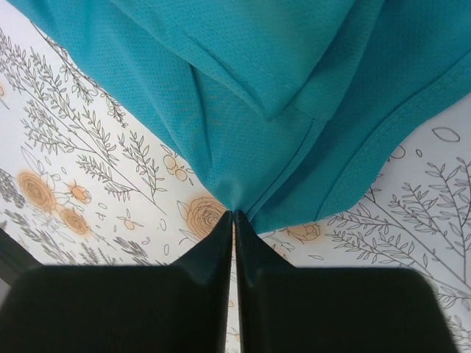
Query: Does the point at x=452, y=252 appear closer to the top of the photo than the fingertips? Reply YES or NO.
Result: NO
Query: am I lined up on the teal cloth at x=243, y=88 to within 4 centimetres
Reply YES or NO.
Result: NO
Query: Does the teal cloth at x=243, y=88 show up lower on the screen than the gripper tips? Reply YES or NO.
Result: NO
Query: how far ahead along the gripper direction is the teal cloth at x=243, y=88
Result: 2.0 centimetres
